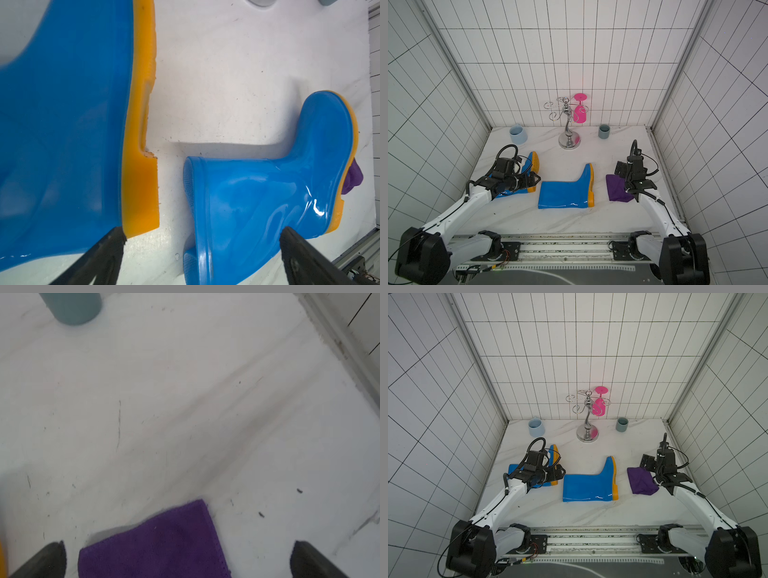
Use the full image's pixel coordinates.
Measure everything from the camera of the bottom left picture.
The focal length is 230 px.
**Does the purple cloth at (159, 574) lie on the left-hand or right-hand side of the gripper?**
left

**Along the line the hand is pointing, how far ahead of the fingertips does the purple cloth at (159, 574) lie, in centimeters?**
about 6.0 cm

